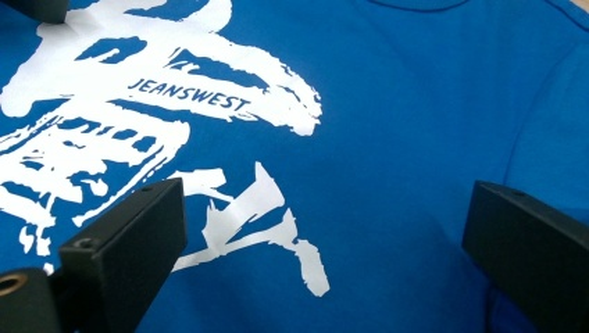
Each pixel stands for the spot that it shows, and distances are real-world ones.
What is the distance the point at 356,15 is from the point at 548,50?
9.2cm

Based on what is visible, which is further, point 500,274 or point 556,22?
point 556,22

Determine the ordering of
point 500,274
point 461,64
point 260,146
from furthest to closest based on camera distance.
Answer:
point 461,64 > point 260,146 > point 500,274

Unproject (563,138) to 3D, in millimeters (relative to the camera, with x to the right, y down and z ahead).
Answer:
(106, -11, 118)

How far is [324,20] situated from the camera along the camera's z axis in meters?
0.158

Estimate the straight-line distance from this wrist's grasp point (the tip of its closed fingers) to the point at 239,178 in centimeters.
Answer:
2.9

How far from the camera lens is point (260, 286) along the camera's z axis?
0.094 meters

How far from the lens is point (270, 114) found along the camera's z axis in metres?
0.128

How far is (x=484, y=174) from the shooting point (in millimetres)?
112

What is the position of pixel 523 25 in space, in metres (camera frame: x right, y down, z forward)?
(0.115, -0.071, 0.150)

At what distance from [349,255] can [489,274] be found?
39 mm

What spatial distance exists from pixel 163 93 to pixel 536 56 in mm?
173

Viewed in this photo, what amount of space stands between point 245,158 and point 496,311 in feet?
0.319

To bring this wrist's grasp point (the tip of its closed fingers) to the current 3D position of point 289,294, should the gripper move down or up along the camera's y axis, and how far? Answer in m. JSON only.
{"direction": "down", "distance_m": 0.033}

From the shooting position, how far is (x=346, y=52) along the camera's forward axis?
14.6 centimetres

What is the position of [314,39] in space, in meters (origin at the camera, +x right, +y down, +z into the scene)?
(0.010, -0.063, 0.150)

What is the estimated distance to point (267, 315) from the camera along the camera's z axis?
90 mm

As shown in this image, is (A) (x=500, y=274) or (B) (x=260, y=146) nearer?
(A) (x=500, y=274)

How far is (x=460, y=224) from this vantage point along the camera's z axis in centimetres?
10.4

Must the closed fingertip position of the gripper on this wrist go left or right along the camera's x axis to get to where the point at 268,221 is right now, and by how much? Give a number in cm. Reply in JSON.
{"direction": "left", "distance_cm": 1.8}

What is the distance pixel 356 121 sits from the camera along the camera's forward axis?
12.5 cm

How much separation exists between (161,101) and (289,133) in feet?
0.195

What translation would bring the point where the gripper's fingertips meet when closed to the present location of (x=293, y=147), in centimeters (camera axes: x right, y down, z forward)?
(-0.9, -1.4, 0.7)

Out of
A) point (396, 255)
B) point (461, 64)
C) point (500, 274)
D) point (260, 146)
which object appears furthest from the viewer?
point (461, 64)

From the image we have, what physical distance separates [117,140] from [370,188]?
0.335 feet

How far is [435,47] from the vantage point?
14.7cm

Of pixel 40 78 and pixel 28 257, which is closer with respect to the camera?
pixel 28 257
